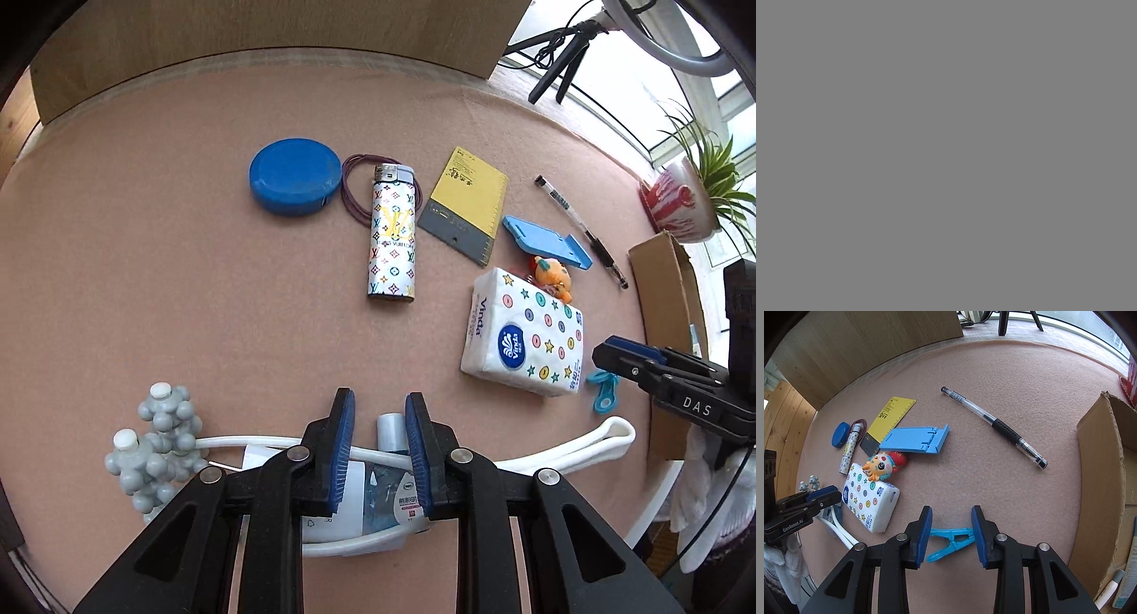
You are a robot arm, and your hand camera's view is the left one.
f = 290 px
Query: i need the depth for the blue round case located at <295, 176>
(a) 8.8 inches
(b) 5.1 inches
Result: b
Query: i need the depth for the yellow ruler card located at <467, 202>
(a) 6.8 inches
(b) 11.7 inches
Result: a
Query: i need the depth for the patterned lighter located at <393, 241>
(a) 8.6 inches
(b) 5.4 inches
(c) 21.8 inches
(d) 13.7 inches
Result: b
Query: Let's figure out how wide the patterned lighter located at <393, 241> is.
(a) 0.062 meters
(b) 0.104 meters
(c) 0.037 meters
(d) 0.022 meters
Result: d
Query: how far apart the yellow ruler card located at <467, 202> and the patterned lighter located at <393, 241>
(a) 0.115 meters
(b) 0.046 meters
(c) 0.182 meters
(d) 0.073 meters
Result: d
